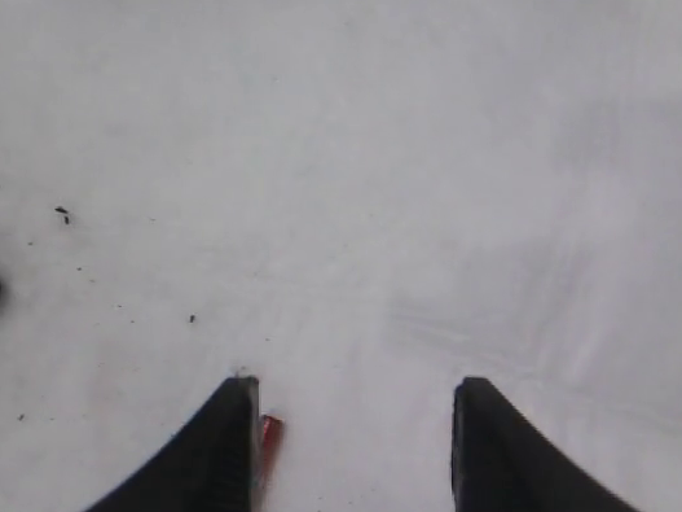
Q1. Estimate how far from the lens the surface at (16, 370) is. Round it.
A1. Estimated at 26 cm.

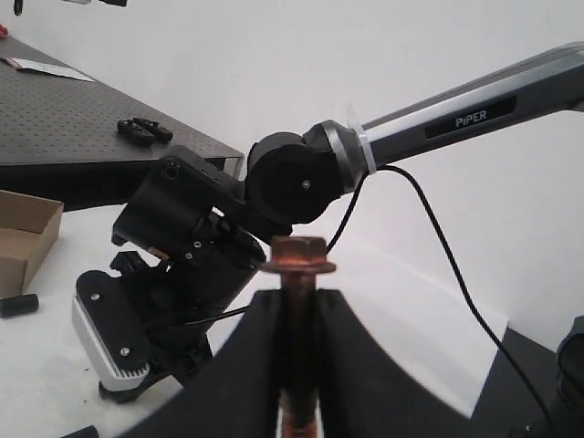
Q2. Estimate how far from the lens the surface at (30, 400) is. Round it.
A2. Estimated at 36 cm.

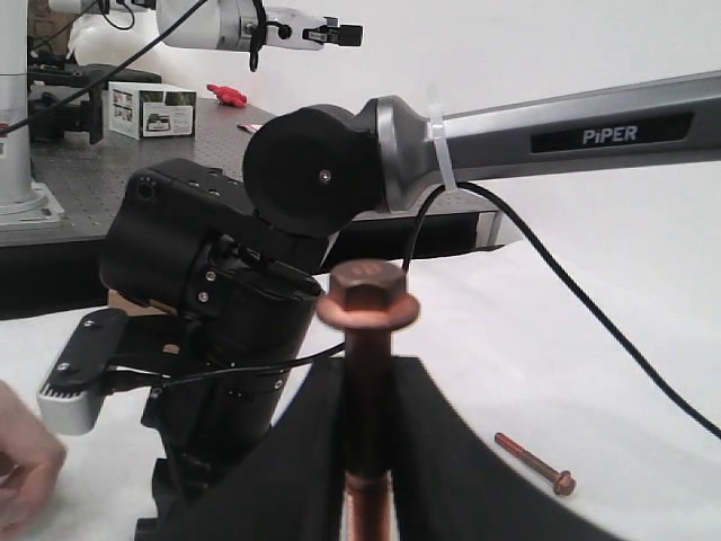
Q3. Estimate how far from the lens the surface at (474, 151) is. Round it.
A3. Estimated at 27 cm.

